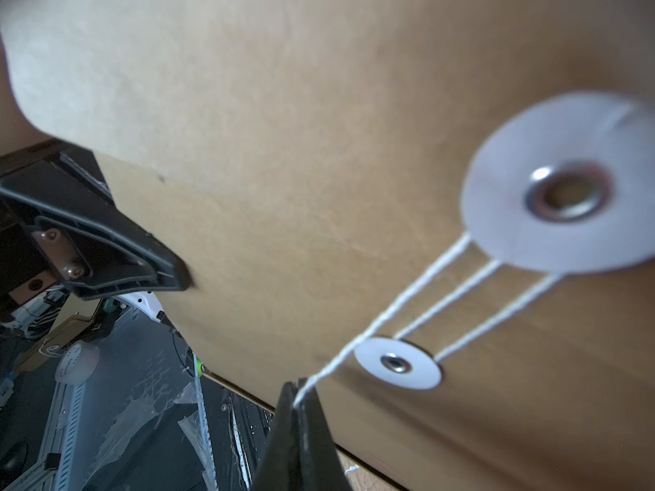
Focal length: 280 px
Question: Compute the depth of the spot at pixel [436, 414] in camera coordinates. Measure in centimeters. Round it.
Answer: 10

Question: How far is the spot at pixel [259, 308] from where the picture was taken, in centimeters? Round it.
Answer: 10

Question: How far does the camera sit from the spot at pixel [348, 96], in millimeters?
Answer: 40

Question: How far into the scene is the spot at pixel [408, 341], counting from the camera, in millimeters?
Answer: 76

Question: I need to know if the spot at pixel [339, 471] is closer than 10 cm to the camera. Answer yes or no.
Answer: Yes.

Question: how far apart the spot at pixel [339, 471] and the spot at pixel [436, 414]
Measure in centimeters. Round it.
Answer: 5

